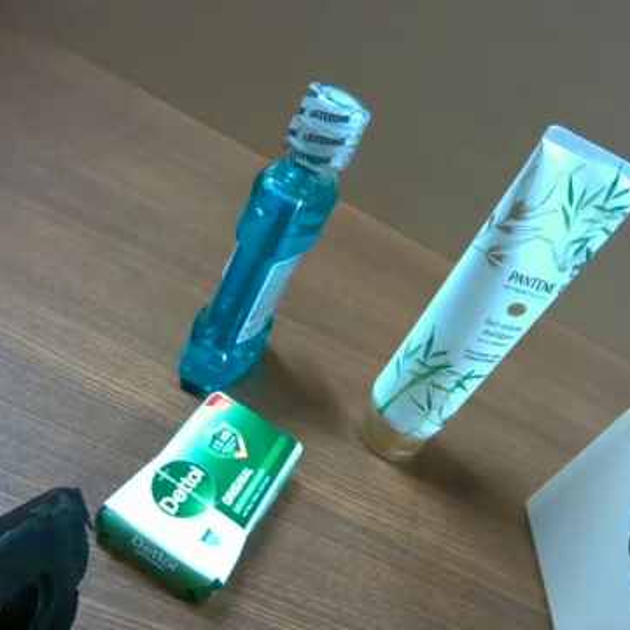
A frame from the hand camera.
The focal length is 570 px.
- Counting pixel columns from the left edge, does the white shampoo tube come after the middle column?
- yes
- Would moving the blue mouthwash bottle seen at x=294, y=195 a bit to the right, as the camera sees it, bring it sideways closer to the white shampoo tube?
- yes
